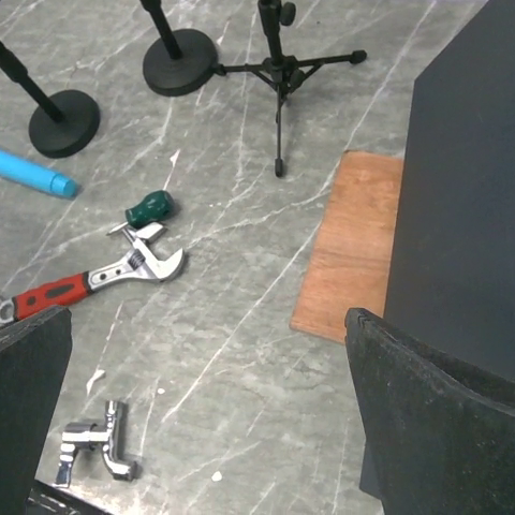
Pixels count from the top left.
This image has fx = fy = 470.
Considering the wooden board near (346,281) and the green screwdriver near (152,209), the object closer to the gripper's fingertips is the wooden board.
the way the red-handled wrench near (140,267) has to move sideways to be horizontally centred in the shot: right.
